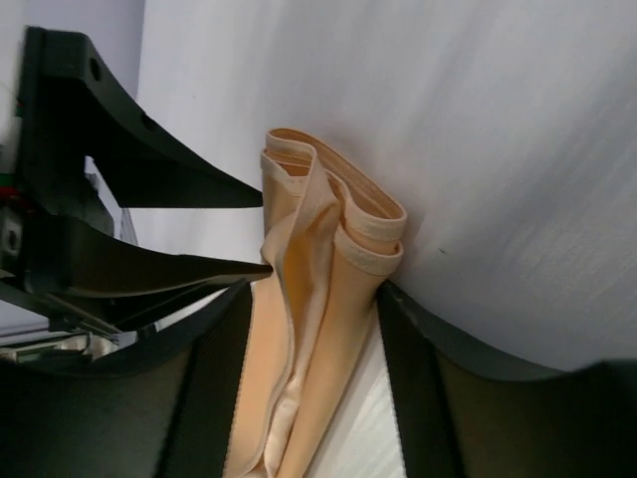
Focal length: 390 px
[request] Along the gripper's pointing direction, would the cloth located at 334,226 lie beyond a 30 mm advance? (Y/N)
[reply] N
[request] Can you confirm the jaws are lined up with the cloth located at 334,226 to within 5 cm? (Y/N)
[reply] Y
